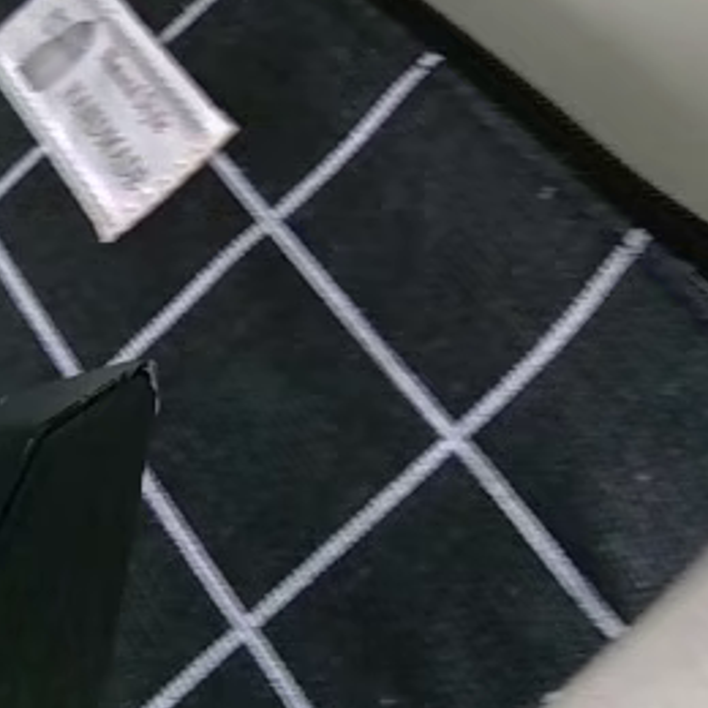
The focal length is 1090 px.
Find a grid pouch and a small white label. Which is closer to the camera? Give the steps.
Grid pouch: at (235, 379), depth ≈ 15.2 cm
Small white label: at (107, 134), depth ≈ 17.4 cm
Depths: 15.2 < 17.4
Answer: grid pouch
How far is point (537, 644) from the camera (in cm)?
13.0
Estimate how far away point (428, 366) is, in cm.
14.1
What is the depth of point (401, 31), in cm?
15.7
